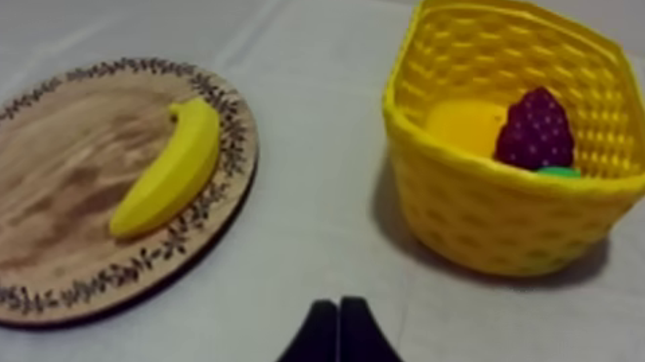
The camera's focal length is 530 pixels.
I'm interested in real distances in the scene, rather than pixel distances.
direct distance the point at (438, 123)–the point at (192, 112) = 20 centimetres.
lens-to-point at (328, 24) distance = 57 centimetres.
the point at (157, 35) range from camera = 56 centimetres.
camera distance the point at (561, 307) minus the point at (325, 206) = -6 centimetres.
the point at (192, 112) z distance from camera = 39 centimetres.
